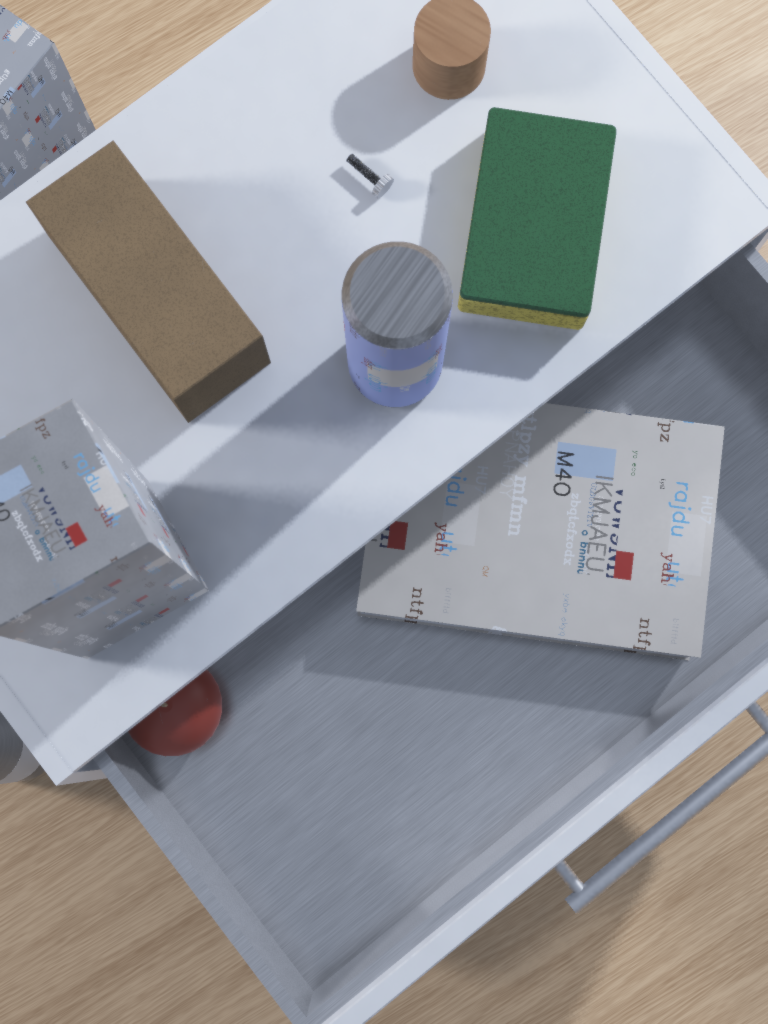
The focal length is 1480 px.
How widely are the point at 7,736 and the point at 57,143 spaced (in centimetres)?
42.0

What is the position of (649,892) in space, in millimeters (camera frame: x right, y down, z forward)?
(206, 295, 1150)

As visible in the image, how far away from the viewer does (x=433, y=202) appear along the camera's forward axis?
0.847m

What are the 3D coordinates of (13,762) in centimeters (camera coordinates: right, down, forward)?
(-26.0, 17.6, 103.9)

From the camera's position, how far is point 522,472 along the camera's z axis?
0.907 m

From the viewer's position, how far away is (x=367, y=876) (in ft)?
2.968

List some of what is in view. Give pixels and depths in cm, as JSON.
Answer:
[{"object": "box", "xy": [83, 539], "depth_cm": 61.2}, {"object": "bolt", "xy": [371, 176], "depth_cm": 84.0}]

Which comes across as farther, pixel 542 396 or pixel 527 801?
pixel 527 801

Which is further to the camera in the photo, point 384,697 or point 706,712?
point 384,697

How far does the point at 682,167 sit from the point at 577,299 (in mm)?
114

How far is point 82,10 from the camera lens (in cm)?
126.0

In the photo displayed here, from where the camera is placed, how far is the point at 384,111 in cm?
85.5

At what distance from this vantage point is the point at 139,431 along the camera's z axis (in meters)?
0.827

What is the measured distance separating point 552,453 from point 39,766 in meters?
0.486

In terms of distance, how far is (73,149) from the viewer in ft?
2.795

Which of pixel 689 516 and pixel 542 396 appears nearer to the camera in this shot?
pixel 542 396

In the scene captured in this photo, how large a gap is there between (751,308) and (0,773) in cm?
59.1

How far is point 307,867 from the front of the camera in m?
0.906
